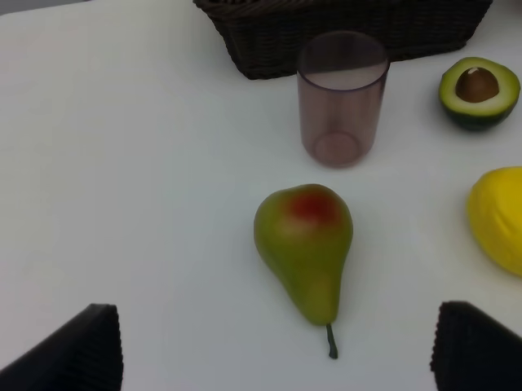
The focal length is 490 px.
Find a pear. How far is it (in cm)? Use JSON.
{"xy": [303, 245], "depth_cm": 33.3}
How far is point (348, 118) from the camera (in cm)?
37.4
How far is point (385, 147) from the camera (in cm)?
44.8
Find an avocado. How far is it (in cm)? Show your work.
Location: (479, 90)
Edge pixels: (451, 118), (504, 66)
Size in pixels = √((504 - 451)² + (118 - 66)²) = 74 px
True size ≈ 6.3 cm
Depth = focal length · true size / size in pixels = 490 · 6.3 / 74 = 41.7 cm
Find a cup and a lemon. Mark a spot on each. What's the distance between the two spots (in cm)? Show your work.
Cup: pixel (342, 98), depth ≈ 35.4 cm
Lemon: pixel (499, 215), depth ≈ 34.3 cm
Gap across the image ≈ 13.5 cm
Depth gap = 35.4 - 34.3 = 1.1 cm
Straight-line distance = √(gap across the image² + depth gap²) = √(13.5² + 1.1²) = 13.5 cm
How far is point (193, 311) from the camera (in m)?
0.365
